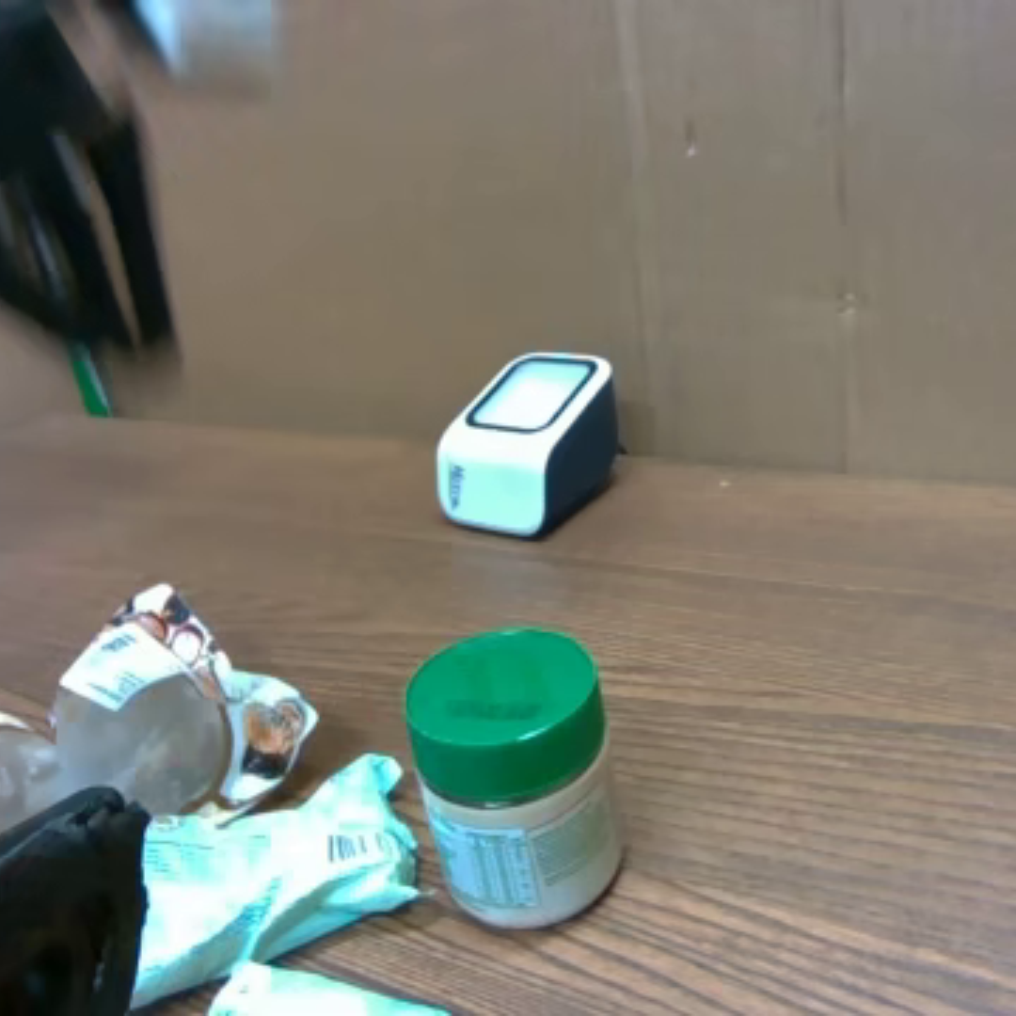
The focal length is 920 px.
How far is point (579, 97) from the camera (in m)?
0.622
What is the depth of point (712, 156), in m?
0.598
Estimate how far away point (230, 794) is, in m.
0.381
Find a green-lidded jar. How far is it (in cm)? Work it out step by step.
Position in the image: (503, 695)
Opposite edges: (489, 633), (547, 923)
Size in the image = sqrt((547 - 489)**2 + (923 - 633)**2) = 296 px
Real size ~ 10.1 cm
Distance = focal length * real size / size in the image = 920 * 10.1 / 296 = 31.4 cm
